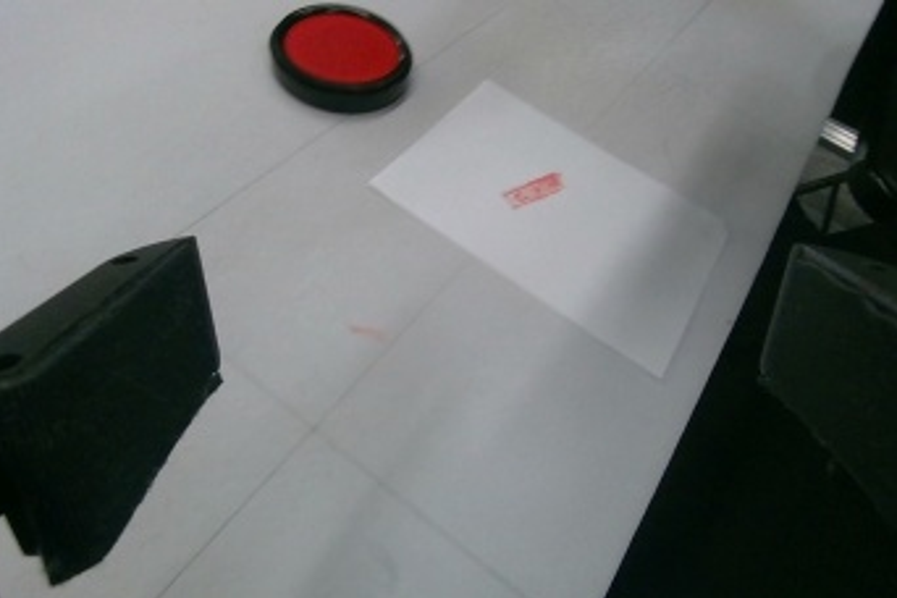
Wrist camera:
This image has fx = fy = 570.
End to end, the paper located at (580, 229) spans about 148 millimetres.
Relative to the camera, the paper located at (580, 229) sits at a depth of 262 millimetres.
